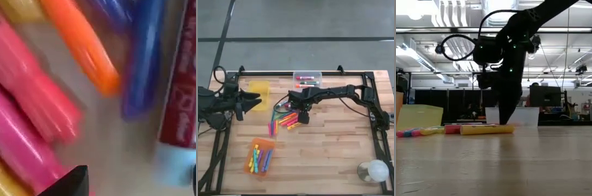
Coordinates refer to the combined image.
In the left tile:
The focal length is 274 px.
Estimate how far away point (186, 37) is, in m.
0.103
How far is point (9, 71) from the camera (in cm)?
10.0
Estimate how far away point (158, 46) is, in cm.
11.0
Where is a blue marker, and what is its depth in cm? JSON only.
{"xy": [142, 55], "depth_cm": 10.8}
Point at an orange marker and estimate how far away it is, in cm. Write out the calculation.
Position in the image: (77, 34)
Edges: (66, 43), (92, 26)
Size in the image = sqrt((92 - 66)^2 + (43 - 26)^2) = 31 px
Actual size ≈ 1.2 cm
Distance = focal length * actual size / size in the image = 274 * 1.2 / 31 = 10.6 cm
